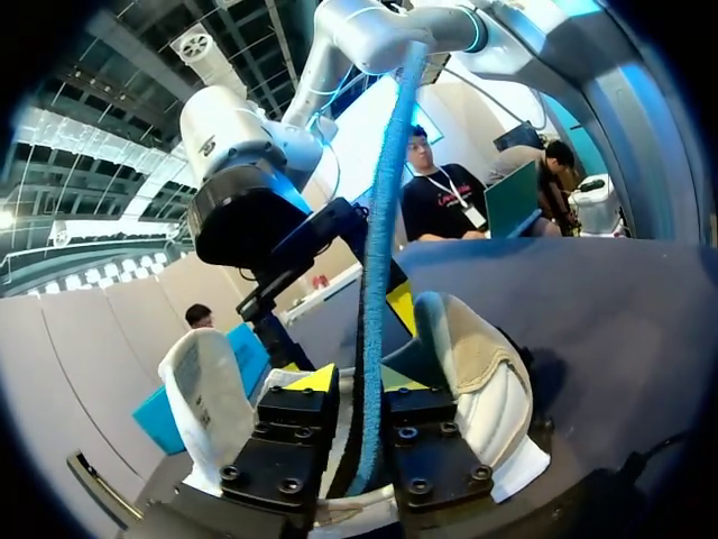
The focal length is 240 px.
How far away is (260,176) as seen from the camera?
12.5cm

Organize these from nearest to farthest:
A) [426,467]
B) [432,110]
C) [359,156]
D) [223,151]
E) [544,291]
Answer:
[426,467] → [223,151] → [544,291] → [359,156] → [432,110]

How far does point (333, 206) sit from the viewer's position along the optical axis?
16.1 centimetres

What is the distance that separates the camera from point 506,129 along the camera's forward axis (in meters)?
1.989

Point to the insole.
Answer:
(375,281)

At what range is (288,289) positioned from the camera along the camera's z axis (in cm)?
248.5

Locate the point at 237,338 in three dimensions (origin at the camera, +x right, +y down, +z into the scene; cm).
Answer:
(-32.5, 17.2, 56.8)

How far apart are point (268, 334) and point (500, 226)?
0.851 meters

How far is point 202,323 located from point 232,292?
1.159 metres

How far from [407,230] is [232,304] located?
219.2 centimetres

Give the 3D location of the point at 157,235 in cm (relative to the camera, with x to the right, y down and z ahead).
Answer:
(-555.2, -110.1, 479.9)

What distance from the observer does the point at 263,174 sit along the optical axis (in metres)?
0.131

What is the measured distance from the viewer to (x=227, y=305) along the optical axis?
95.92 inches

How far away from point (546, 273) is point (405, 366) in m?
0.235

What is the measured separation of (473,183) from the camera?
117.4 centimetres

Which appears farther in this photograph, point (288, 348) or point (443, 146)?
point (443, 146)

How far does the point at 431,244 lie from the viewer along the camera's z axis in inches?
29.80

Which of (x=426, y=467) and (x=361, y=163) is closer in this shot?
(x=426, y=467)
